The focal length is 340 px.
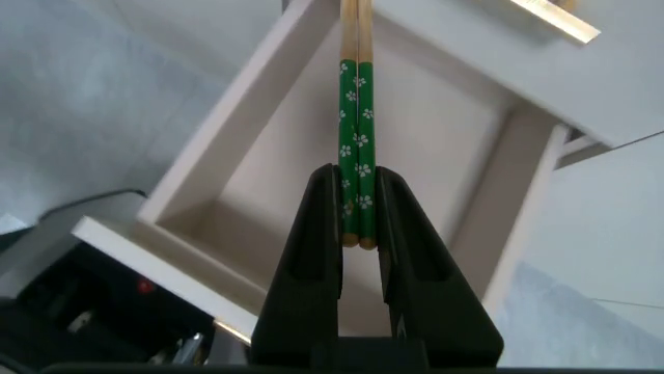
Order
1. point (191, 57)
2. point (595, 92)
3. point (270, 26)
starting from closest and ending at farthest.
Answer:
point (595, 92) → point (270, 26) → point (191, 57)

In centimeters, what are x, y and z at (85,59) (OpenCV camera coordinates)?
(-65.2, -33.2, 89.6)

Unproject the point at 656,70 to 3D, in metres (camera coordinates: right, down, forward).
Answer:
(0.269, -0.094, 0.279)

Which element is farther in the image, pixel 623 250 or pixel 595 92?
pixel 623 250

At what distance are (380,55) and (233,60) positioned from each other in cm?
28.5

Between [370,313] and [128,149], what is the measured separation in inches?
30.17

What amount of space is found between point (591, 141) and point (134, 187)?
0.919 metres

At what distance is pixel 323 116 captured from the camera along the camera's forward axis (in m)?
0.507

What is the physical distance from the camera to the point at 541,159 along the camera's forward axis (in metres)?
0.370

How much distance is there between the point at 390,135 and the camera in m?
0.512

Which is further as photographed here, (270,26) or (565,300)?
(565,300)

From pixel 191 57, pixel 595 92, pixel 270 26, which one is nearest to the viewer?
pixel 595 92

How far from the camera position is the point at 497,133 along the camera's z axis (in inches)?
20.20

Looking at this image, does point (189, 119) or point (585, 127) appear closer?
point (585, 127)

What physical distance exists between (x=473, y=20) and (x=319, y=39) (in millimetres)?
241

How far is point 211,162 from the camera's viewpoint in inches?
15.33

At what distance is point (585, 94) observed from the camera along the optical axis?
1.082 ft

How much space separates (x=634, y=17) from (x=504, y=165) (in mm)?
209

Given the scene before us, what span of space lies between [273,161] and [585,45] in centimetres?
37.4

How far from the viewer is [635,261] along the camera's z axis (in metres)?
0.580

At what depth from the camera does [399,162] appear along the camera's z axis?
503mm

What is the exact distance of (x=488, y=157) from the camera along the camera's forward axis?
1.641 feet

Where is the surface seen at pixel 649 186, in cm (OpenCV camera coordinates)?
(37.9, 0.3, 39.8)
